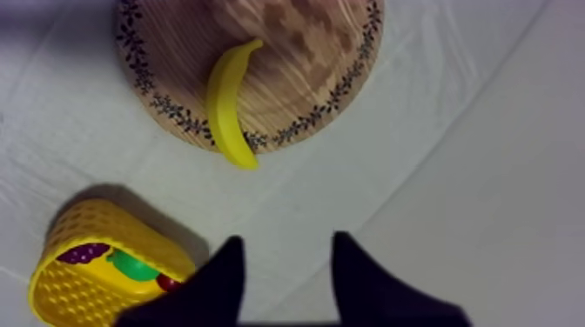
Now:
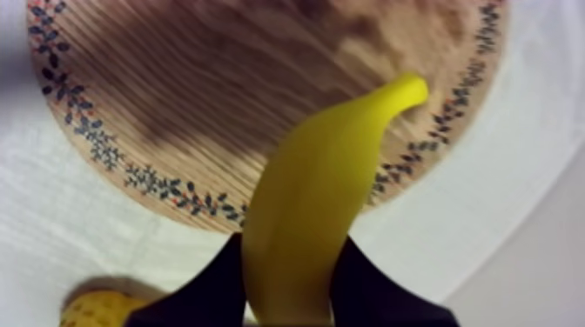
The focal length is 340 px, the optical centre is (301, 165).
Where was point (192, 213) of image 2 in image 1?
[185, 130]
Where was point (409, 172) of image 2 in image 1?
[313, 124]
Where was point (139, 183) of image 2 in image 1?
[159, 105]
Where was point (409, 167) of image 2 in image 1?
[313, 121]
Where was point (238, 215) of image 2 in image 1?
[211, 136]
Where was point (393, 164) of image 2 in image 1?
[304, 117]
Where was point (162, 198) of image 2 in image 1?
[169, 117]
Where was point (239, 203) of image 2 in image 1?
[213, 128]
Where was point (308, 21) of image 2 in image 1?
[268, 30]
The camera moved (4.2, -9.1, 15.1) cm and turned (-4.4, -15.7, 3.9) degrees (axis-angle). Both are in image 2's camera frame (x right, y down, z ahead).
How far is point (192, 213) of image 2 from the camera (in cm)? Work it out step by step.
In image 1: (185, 130)
Lens distortion: too large to triangulate
Depth by eye ≈ 21.4 cm
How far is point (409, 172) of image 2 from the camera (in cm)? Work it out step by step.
In image 1: (313, 124)
Lens distortion: small
Without the rotation = (313, 124) rotated by (4.4, 15.7, -3.9) degrees = (406, 90)
Disparity in y = 90 − 172 = -82 px
Pixels from centre = 90 − 165 = -75 px
Depth = (focal length × move down − pixels from centre × move ahead) / disparity = (340 × (-9.1) − (-75) × 15.1) / (-82) = (-3094 − (-1132.5)) / (-82) = -1961.5 / (-82) = 23.9 cm
